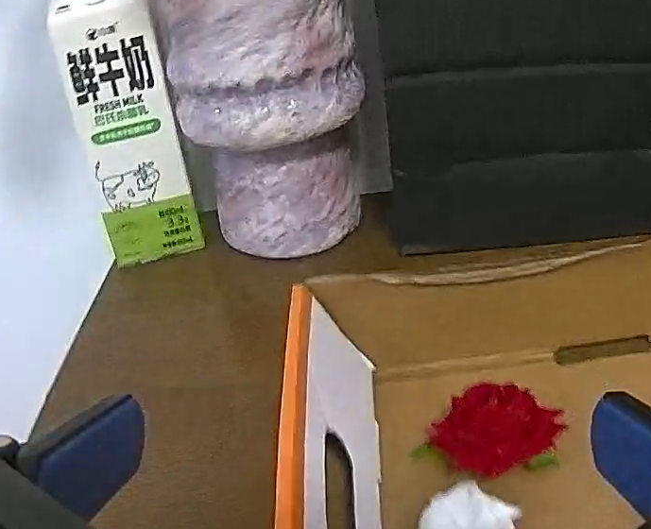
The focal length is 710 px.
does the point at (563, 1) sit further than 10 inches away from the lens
Yes

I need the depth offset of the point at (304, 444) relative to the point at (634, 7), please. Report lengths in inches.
-4.9

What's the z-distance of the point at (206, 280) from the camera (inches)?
20.5

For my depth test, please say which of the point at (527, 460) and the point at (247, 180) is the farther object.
point at (247, 180)

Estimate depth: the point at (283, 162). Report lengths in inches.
19.1

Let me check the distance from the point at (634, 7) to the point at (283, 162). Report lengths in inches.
10.3

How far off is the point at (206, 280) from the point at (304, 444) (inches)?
10.2

